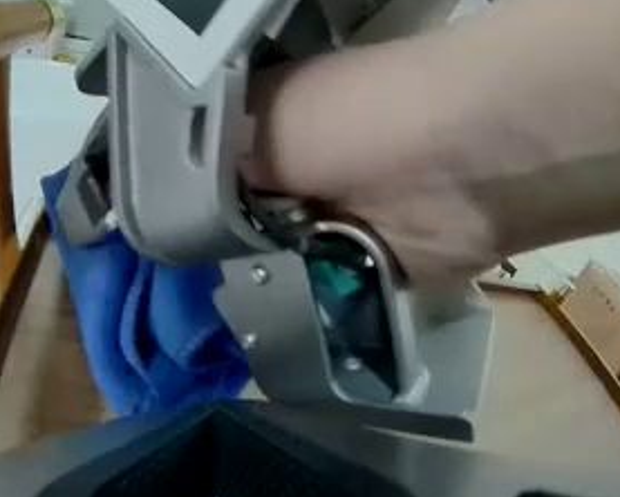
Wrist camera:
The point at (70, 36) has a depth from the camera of 248 cm.
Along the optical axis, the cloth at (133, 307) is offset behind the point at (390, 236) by 2 cm.
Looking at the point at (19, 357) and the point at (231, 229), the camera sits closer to the point at (231, 229).
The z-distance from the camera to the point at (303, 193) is 9 cm.
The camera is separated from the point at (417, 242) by 9 cm.
